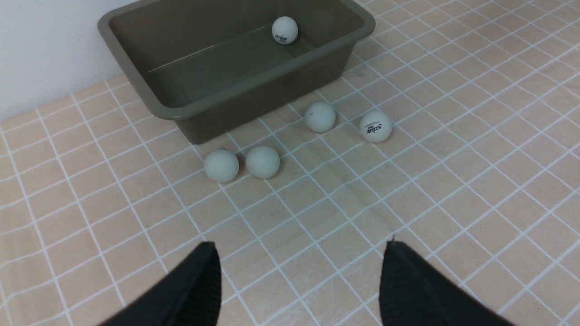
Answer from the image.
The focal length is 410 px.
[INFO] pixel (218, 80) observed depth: 59 cm
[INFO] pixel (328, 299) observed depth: 40 cm
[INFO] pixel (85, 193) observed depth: 48 cm
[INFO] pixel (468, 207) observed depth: 46 cm
